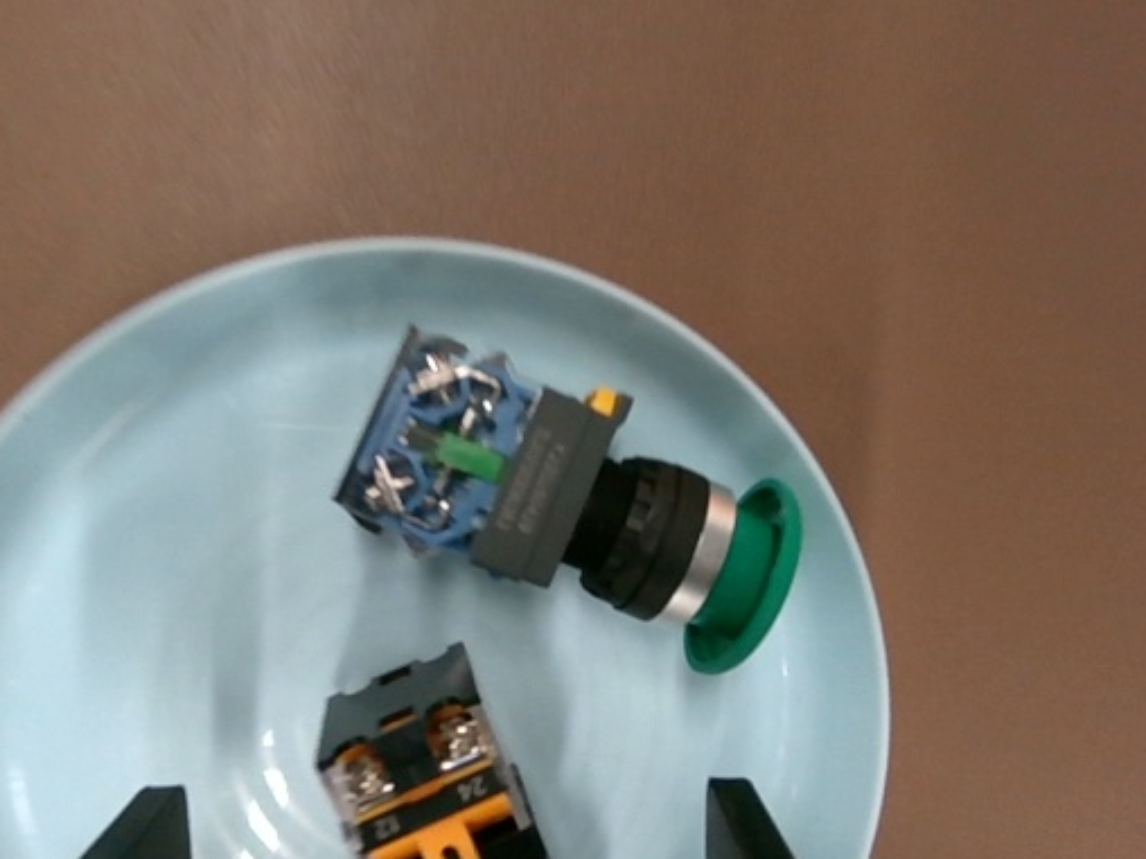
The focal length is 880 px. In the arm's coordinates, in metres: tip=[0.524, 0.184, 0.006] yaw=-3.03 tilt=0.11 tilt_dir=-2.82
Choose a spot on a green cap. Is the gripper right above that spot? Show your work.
Green cap: pixel (738, 612)
Spot straight below the gripper: (453, 799)
Gap right in the picture ≈ 0.050 m
Gap up in the picture ≈ 0.037 m
Picture right, in the arm's axes = (cos(yaw), sin(yaw)) = (cos(-3.03), sin(-3.03)) = (-0.994, -0.111)
Picture up, in the arm's axes = (-sin(yaw), cos(yaw)) = (0.111, -0.994)
Move = gap right × picture right + gap up × picture up = 0.050 × (-0.994, -0.111) + 0.037 × (0.111, -0.994) = (-0.046, -0.042) m
Target = tip + move = (0.524, 0.184) + (-0.046, -0.042) = (0.478, 0.142) m
Distance to move = √((-0.046)² + (-0.042)²) = 0.062 m
Lined up (within 0.02 m)? 0.062 ≥ 0.02, so no
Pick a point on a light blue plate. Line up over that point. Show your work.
Light blue plate: pixel (136, 596)
Spot straight below the gripper: (453, 799)
Gap right in the picture ≈ -0.059 m
Gap up in the picture ≈ 0.039 m
Picture right, in the arm's axes = (cos(yaw), sin(yaw)) = (cos(-3.03), sin(-3.03)) = (-0.994, -0.111)
Picture up, in the arm's axes = (-sin(yaw), cos(yaw)) = (0.111, -0.994)
Move = gap right × picture right + gap up × picture up = -0.059 × (-0.994, -0.111) + 0.039 × (0.111, -0.994) = (0.063, -0.032) m
Target = tip + move = (0.524, 0.184) + (0.063, -0.032) = (0.587, 0.152) m
Distance to move = √(0.063² + (-0.032)²) = 0.071 m
Lined up already (within 0.02 m)? 0.071 ≥ 0.02, so no
